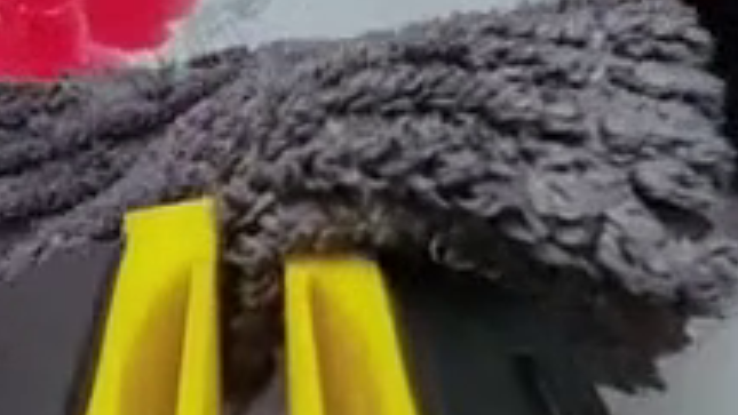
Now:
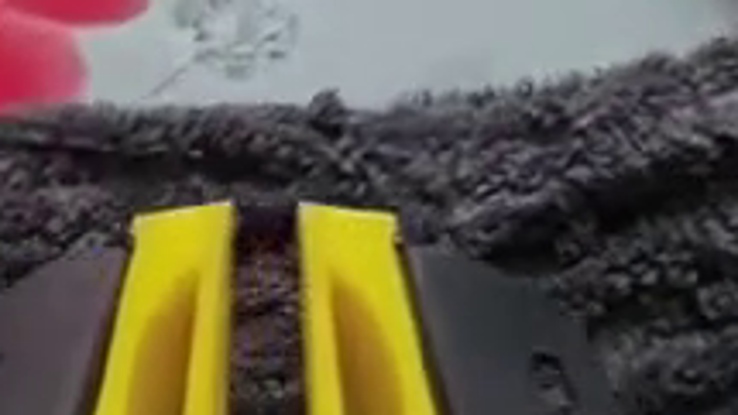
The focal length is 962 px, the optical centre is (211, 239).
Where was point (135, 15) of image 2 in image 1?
[163, 43]
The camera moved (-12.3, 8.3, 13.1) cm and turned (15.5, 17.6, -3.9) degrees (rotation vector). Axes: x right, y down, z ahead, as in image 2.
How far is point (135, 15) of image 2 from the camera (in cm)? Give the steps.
Same point in image 1: (163, 43)
Lens distortion: small
With the camera's turn undone = (163, 43) rotated by (-15.5, -17.6, 3.9) degrees = (-140, 290)
Parallax in x = -140 - 135 = -275 px
Pixels from centre = -140 - 211 = -351 px
Depth = (focal length · move right - pixels from centre · move ahead) / parallax = (962 · (-12.3) - (-351) · 13.1) / (-275) = (-11832.6 - (-4598.1)) / (-275) = -7234.5 / (-275) = 26.3 cm
